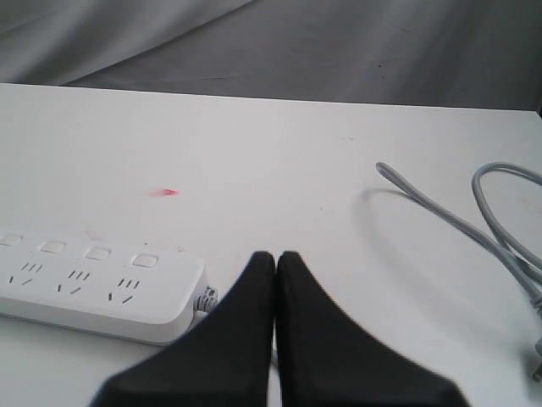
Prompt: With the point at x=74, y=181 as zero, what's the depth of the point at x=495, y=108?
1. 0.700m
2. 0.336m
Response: 1

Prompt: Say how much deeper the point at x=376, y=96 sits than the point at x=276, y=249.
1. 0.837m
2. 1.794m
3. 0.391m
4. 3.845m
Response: 1

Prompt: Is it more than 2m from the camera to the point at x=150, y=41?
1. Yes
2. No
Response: 2

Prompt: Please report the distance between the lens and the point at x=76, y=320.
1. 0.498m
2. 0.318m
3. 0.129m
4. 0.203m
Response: 2

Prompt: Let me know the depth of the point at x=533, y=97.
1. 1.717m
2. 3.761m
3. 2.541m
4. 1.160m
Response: 4

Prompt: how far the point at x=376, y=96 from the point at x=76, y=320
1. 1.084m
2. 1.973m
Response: 1

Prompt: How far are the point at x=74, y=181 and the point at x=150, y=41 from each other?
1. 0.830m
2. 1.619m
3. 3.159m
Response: 1

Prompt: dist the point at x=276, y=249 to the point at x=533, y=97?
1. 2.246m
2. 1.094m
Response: 2

